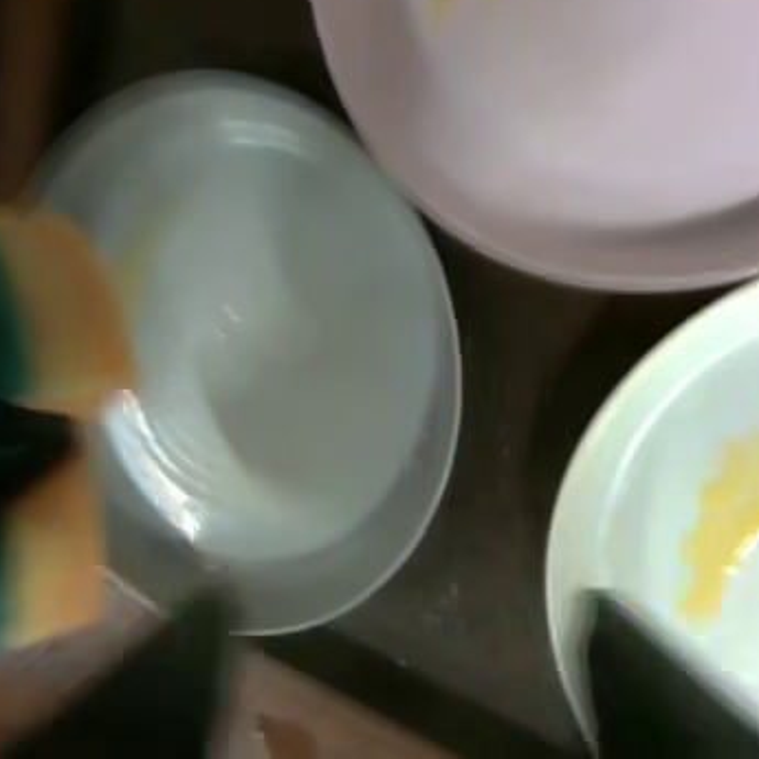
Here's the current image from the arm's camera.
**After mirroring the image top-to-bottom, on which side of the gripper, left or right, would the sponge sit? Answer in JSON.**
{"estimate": "left"}

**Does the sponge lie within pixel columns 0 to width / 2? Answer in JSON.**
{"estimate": "yes"}

